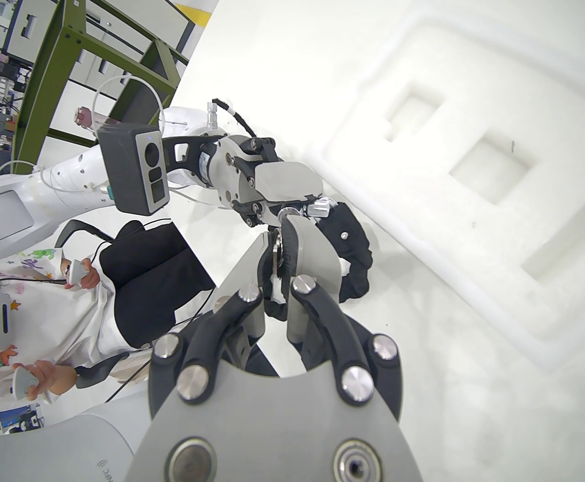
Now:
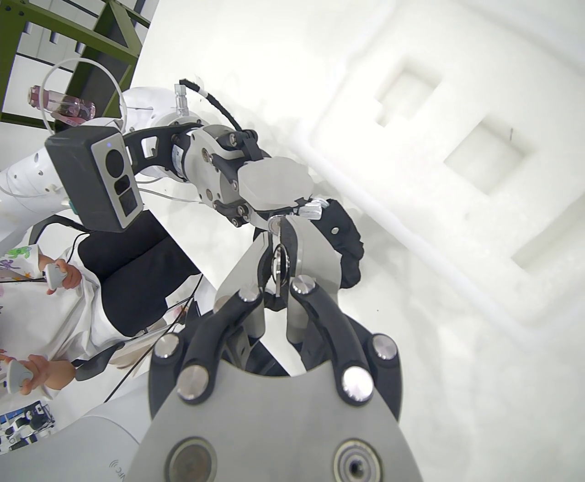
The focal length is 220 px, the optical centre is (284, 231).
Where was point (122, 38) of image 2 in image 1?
[164, 71]
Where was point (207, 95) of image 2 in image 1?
[235, 113]
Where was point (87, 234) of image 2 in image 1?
[109, 243]
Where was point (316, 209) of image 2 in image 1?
[324, 207]
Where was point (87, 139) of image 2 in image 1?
[133, 130]
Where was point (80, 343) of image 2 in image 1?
[86, 349]
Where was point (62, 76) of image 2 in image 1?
[107, 102]
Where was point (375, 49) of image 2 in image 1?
[384, 77]
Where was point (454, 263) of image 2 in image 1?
[462, 271]
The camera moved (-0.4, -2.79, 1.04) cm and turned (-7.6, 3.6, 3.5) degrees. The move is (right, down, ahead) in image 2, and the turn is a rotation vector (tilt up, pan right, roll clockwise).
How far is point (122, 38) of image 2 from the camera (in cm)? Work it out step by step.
Match in image 1: (164, 71)
Lens distortion: too large to triangulate
Depth by eye: about 65.9 cm
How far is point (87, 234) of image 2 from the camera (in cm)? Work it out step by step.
Match in image 1: (109, 243)
Lens distortion: too large to triangulate
Depth by eye: about 72.4 cm
